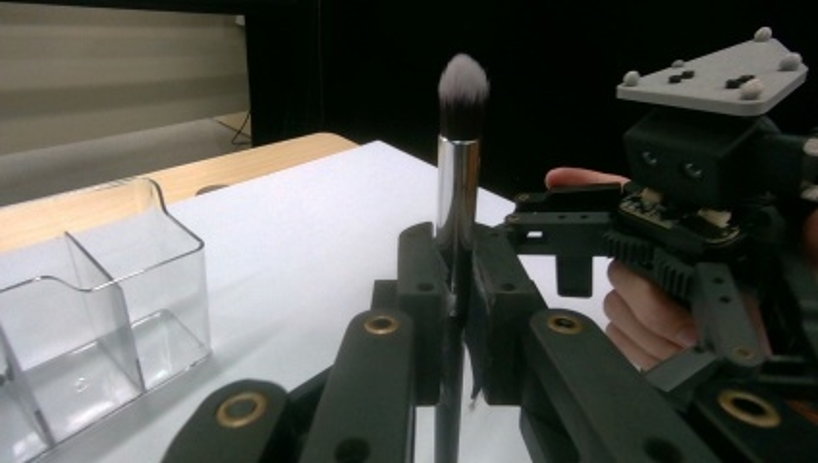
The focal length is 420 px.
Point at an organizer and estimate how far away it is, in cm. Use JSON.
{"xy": [107, 330], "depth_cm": 19.4}
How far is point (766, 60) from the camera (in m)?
0.161
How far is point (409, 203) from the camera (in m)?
0.484
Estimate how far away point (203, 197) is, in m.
0.409
